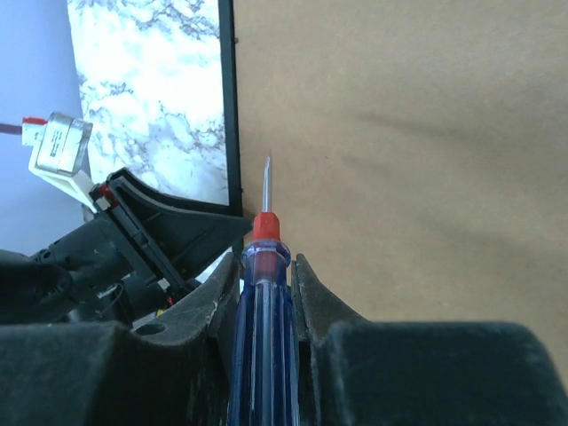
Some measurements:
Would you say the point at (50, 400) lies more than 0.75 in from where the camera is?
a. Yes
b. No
a
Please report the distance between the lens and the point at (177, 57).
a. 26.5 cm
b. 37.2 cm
b
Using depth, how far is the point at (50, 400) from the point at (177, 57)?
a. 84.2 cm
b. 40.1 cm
b
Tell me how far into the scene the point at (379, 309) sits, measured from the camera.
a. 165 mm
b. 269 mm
b
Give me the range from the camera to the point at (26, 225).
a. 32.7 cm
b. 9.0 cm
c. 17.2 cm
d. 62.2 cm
d
